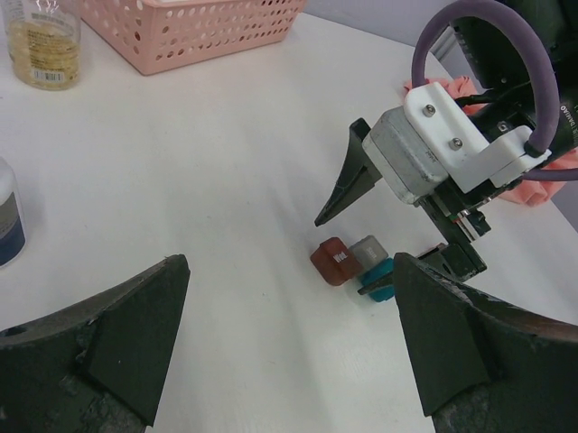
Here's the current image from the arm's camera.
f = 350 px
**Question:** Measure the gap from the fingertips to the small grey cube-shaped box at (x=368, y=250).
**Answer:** 0.197 meters

